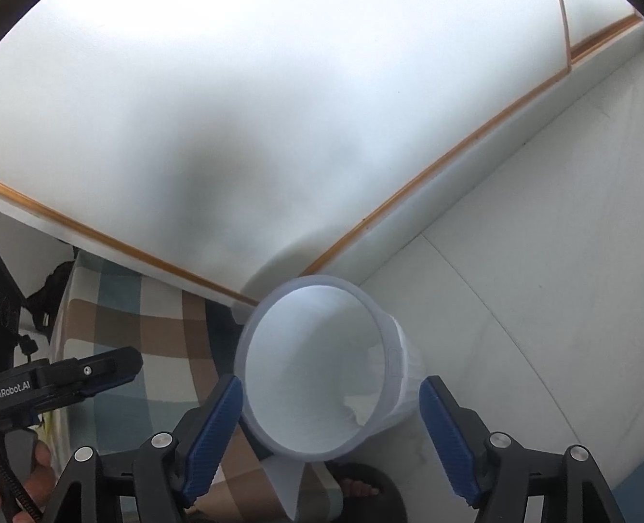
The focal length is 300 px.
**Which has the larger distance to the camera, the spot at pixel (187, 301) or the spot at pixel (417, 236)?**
The spot at pixel (417, 236)

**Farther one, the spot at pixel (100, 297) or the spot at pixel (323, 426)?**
The spot at pixel (323, 426)

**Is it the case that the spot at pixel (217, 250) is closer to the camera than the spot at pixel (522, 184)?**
Yes

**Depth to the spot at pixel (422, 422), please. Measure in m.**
0.400 metres

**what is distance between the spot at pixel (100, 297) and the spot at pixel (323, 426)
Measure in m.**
0.354 metres

